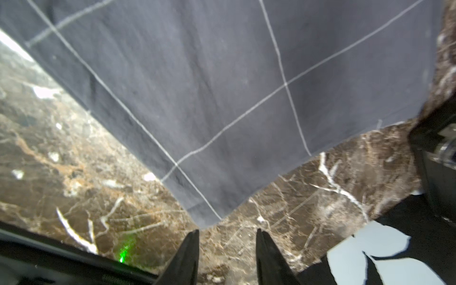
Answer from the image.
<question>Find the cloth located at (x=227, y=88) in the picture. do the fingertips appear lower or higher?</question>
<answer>lower</answer>
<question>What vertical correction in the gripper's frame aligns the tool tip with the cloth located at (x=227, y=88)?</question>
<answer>up: 2.8 in</answer>
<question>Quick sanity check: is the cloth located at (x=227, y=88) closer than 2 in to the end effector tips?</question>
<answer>no</answer>
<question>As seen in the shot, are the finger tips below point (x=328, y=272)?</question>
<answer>no</answer>
